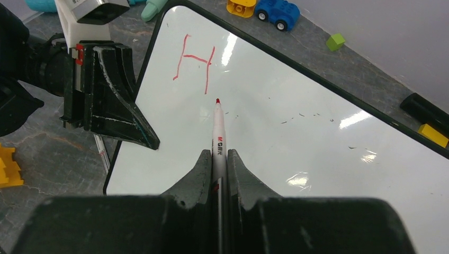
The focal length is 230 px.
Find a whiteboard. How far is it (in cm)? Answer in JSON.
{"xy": [315, 146], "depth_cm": 21.5}
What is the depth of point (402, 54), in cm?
45.7
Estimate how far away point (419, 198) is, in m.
0.200
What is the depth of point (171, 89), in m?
0.244
